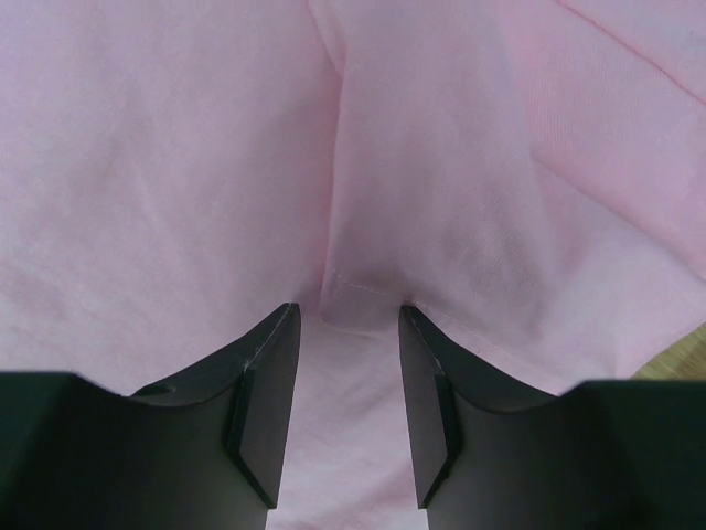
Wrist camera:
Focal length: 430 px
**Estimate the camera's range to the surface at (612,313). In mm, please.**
166

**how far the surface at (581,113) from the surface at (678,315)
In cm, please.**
8.9

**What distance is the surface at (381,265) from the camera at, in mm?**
151

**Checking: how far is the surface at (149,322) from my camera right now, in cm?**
14.9

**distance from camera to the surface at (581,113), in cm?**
15.3

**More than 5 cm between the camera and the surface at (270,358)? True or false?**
true

